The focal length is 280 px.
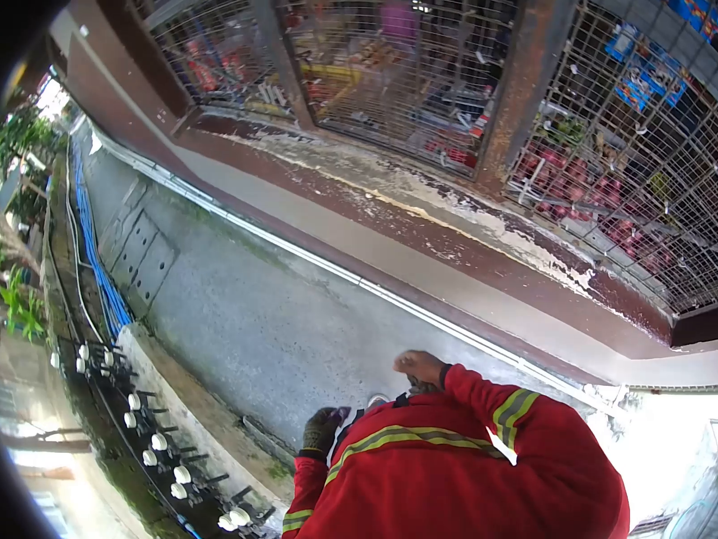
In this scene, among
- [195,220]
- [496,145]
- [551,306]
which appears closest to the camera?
[496,145]

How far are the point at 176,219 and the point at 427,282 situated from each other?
219.9 centimetres

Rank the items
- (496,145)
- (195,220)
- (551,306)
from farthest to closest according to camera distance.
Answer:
(195,220), (551,306), (496,145)

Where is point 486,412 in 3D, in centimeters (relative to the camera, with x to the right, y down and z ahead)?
(22.3, 25.9, 41.0)

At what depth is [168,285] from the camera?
1.84m

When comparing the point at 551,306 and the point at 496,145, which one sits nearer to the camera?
the point at 496,145

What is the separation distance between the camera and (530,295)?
0.50 m

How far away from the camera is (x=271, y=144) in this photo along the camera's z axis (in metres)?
0.57

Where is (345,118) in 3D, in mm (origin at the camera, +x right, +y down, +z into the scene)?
(-35, -294, 481)

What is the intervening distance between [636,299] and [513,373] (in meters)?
0.96

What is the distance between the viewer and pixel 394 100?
369 mm

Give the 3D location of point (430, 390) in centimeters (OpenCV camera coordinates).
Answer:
(15.9, 27.9, 57.9)

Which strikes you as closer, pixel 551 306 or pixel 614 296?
pixel 614 296

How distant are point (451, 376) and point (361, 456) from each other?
252 millimetres

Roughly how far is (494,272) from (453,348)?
0.86 meters

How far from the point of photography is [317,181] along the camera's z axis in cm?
58.2

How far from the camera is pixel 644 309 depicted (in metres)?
0.32

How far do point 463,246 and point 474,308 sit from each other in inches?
21.78

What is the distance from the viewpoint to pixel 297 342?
151.4 centimetres

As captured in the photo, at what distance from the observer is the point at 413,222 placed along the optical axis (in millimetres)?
518

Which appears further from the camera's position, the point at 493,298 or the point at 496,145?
the point at 493,298

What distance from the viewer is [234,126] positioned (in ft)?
2.07

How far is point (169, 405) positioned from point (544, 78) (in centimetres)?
207.0
